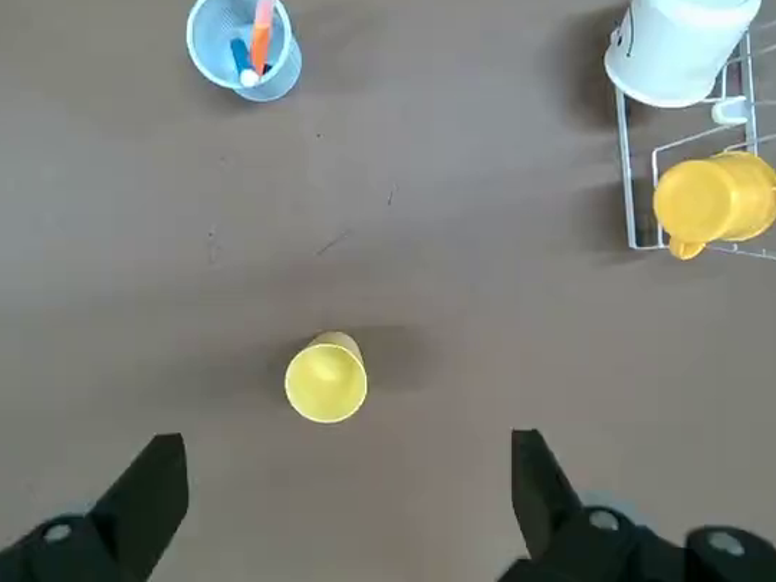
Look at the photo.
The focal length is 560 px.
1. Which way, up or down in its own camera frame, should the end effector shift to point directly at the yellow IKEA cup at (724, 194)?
up
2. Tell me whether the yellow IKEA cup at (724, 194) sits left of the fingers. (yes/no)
no
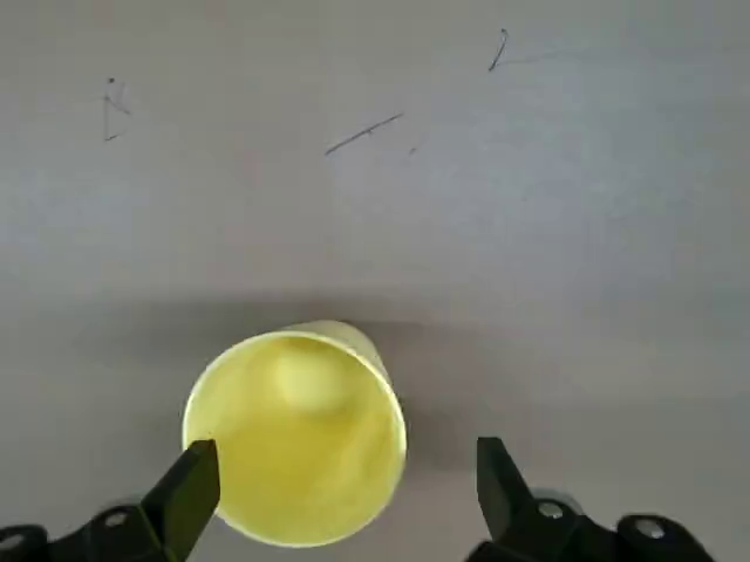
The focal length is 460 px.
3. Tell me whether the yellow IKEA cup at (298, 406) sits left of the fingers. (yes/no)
yes
